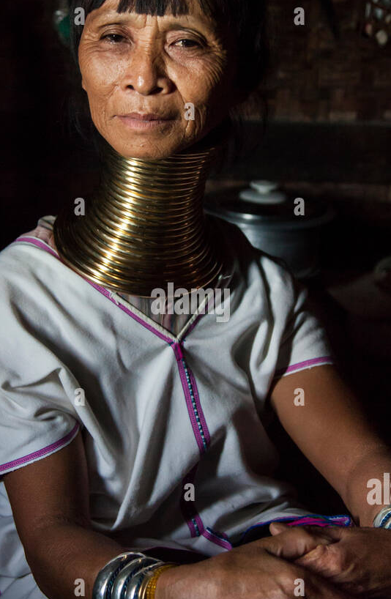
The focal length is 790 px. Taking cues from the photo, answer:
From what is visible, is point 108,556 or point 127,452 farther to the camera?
point 127,452

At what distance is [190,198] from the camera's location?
5.39 feet

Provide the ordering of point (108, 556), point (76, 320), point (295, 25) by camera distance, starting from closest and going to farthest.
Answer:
point (108, 556) → point (76, 320) → point (295, 25)

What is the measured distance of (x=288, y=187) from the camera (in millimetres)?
3770

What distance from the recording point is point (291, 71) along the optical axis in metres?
3.58

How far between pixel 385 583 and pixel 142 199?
2.79ft

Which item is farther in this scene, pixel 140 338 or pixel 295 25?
pixel 295 25

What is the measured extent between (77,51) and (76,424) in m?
0.78

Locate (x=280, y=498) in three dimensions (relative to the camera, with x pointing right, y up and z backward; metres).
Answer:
(0.19, -0.46, -1.80)

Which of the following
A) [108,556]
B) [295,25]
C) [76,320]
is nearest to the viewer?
[108,556]

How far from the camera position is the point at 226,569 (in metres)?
1.25

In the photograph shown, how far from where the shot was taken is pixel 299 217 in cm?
313

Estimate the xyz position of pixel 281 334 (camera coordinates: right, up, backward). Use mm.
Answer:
(192, -78, -1771)

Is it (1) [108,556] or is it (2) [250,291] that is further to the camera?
(2) [250,291]

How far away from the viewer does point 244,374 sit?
1.74m

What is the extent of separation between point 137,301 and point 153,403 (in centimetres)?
21

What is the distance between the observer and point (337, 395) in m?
1.76

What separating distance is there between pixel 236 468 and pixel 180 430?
0.56 ft

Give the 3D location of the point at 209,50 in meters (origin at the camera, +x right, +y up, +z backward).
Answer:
(0.02, 0.46, -1.49)

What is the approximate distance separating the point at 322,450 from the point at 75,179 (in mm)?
2226

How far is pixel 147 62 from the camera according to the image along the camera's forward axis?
145cm

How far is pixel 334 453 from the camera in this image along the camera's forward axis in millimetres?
1696

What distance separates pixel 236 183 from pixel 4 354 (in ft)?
7.86
